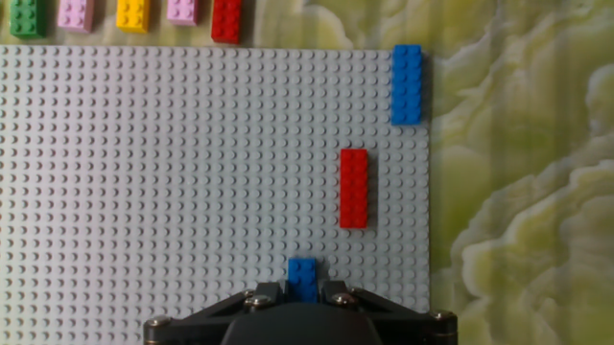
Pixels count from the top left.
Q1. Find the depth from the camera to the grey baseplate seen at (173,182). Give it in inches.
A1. Looks like 10.5 in.

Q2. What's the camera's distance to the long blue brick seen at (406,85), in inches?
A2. Roughly 10.2 in from the viewpoint.

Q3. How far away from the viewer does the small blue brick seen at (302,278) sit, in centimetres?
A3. Close to 25.3 cm.

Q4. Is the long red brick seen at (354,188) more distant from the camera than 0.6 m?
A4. No

